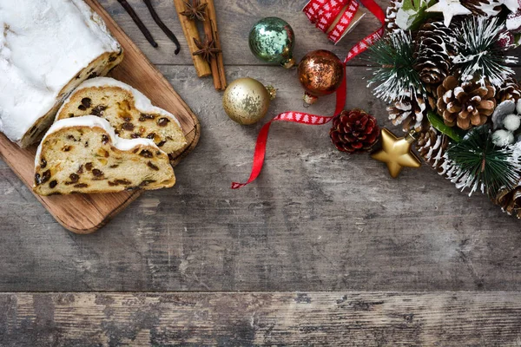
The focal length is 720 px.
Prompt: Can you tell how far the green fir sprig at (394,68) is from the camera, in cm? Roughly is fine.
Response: 62 cm

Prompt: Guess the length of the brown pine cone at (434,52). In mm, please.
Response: 53 mm

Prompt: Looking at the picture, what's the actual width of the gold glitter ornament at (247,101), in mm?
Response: 42 mm

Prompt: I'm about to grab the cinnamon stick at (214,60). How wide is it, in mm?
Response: 12 mm

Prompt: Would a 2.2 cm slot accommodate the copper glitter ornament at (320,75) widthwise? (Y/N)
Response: N

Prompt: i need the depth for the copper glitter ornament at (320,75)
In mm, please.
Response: 639 mm

